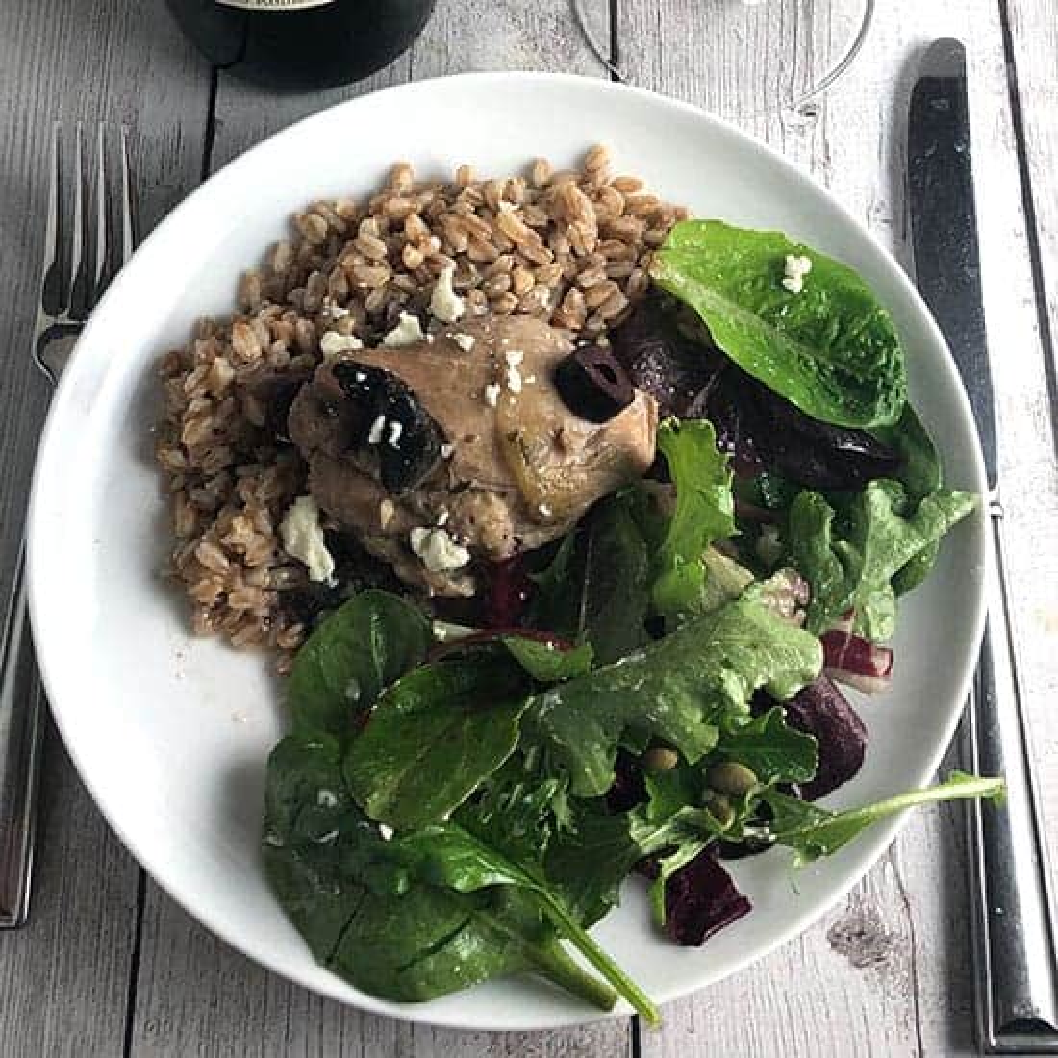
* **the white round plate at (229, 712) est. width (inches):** 10.6
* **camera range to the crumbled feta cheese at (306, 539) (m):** 0.646
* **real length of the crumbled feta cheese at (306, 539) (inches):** 0.9
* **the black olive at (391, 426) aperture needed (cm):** 2.0
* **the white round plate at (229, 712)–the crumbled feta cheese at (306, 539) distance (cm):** 5.3
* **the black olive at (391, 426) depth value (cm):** 61.4
